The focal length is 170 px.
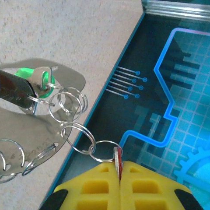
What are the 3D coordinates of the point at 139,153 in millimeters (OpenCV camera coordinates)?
(118, 165, 570)

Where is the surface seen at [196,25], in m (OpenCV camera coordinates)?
(0.372, -0.324, 0.668)

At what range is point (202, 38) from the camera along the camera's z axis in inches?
25.18

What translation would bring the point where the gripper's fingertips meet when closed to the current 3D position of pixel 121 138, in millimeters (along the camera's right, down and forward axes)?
(52, 84, 518)

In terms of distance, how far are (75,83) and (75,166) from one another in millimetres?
316

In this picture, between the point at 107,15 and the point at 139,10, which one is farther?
the point at 139,10

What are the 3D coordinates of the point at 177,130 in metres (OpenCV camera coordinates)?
(0.242, 0.086, 0.554)

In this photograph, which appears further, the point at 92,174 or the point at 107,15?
the point at 107,15

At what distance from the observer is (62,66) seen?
45.2 centimetres

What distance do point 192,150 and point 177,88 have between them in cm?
22.2

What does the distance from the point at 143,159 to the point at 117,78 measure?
0.333 meters

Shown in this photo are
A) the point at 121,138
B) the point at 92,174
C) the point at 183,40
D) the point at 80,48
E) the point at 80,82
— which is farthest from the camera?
the point at 183,40

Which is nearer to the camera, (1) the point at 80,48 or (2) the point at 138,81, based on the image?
(1) the point at 80,48

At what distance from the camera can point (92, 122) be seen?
0.673 metres

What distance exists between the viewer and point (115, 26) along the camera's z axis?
23.31 inches

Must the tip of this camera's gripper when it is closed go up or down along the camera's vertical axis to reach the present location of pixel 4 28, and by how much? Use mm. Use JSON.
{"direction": "up", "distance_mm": 168}

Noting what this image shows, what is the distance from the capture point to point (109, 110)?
26.21 inches

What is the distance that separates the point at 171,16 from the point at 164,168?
62.5 centimetres

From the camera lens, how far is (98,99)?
2.227 feet

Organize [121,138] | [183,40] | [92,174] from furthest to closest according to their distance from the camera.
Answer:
[183,40] > [121,138] > [92,174]

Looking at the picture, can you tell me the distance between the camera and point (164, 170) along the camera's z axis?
20.72 inches

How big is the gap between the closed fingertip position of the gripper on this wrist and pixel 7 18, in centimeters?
33.7

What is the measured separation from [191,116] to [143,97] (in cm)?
18.1

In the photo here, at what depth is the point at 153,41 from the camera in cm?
71.0

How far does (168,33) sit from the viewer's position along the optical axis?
0.699 meters

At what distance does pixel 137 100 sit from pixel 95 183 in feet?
1.918

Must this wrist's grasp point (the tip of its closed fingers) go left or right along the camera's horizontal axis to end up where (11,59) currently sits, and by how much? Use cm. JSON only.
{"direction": "left", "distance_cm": 18.7}
